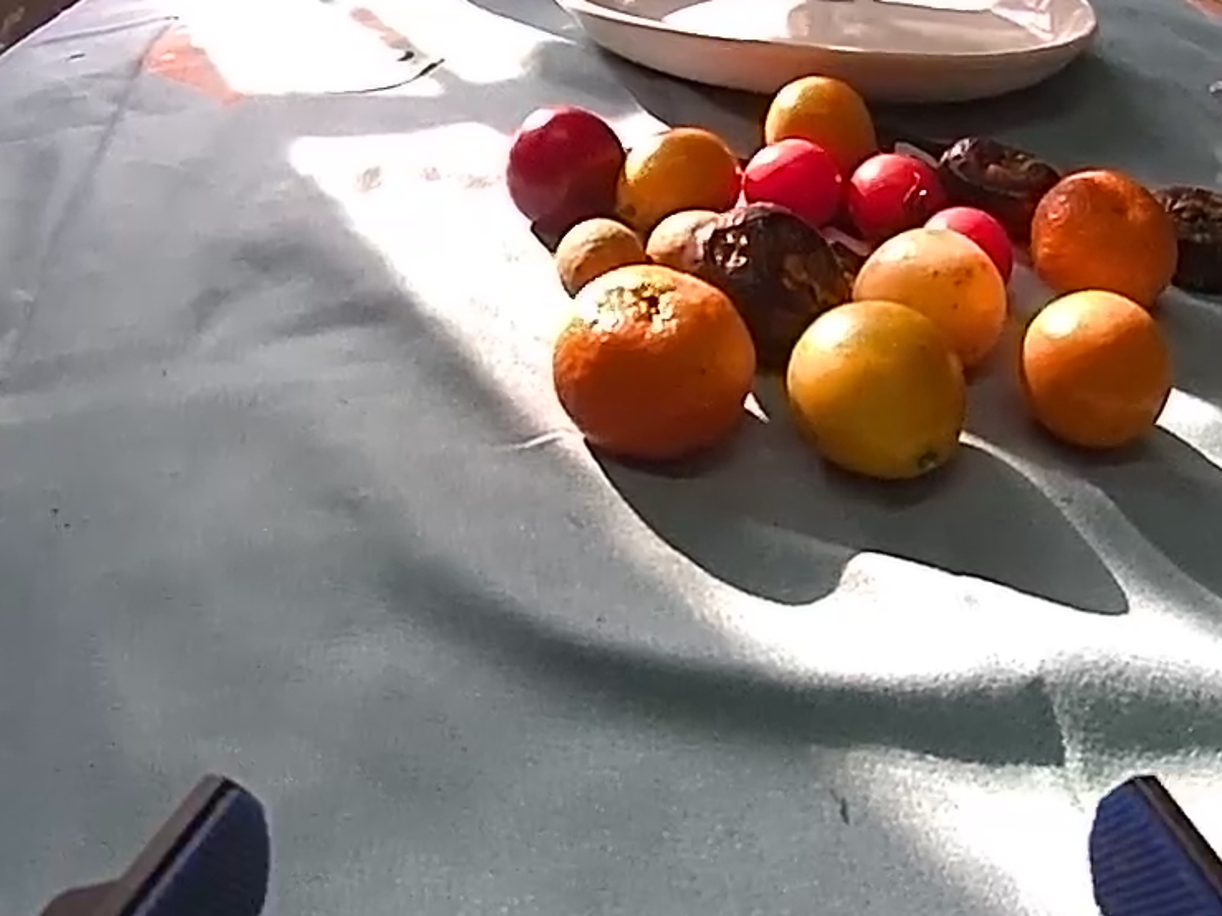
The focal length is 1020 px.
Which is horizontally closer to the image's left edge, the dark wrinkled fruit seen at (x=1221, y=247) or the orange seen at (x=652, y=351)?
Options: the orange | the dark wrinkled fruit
the orange
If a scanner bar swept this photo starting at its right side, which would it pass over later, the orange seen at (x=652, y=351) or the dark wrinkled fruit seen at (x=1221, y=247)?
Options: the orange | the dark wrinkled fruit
the orange
